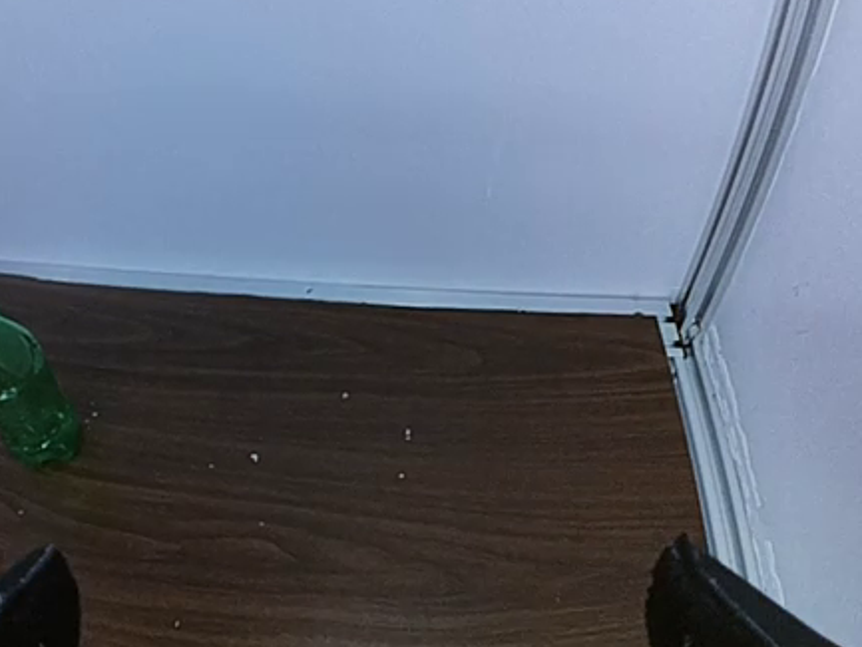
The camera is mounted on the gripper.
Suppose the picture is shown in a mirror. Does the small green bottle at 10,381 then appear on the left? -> no
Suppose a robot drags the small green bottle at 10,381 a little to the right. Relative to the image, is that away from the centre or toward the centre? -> toward the centre
